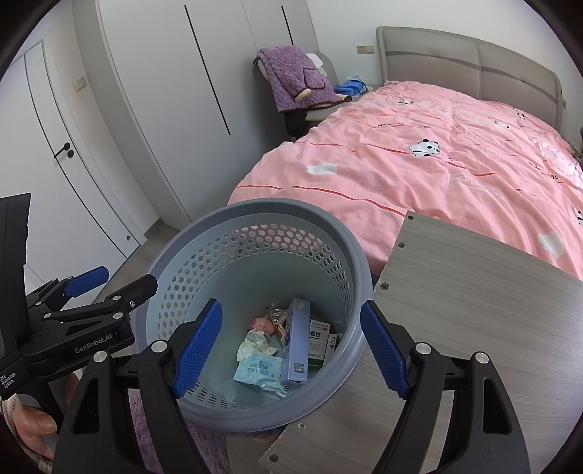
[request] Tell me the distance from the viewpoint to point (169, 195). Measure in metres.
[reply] 1.086 metres.
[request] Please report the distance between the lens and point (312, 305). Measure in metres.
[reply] 0.390 metres.
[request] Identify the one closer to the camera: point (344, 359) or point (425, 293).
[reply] Point (344, 359).
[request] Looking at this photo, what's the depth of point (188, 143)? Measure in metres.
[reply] 1.035 metres.
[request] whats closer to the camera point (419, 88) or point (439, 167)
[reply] Point (439, 167).
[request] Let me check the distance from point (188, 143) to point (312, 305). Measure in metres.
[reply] 1.102 metres.
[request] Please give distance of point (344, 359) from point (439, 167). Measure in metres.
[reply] 0.489 metres.
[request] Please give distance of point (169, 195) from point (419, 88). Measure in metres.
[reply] 1.807 metres.
